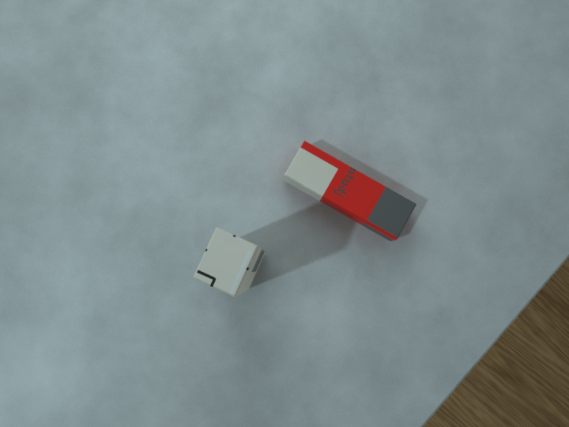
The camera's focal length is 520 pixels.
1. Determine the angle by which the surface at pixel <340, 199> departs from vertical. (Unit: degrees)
Around 90°
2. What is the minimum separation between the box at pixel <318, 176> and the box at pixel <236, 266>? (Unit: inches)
Around 2 inches
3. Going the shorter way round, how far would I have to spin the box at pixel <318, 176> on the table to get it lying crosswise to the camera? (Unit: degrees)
Around 30°
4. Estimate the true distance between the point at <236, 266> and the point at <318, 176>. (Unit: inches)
Around 5 inches
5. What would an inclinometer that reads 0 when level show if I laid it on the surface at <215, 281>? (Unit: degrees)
Around 1°
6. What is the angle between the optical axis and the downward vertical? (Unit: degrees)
Around 6°
